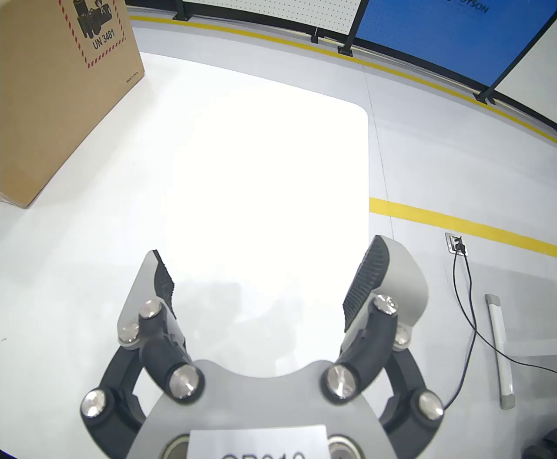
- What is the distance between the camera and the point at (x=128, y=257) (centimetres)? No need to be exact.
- 23 cm, roughly.
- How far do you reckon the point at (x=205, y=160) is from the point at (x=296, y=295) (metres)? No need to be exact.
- About 0.22 m, straight-line.
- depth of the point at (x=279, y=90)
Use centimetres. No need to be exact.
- I'd say 40 cm.
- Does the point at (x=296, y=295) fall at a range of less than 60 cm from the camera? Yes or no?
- yes
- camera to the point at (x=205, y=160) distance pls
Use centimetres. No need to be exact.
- It's 31 cm away.
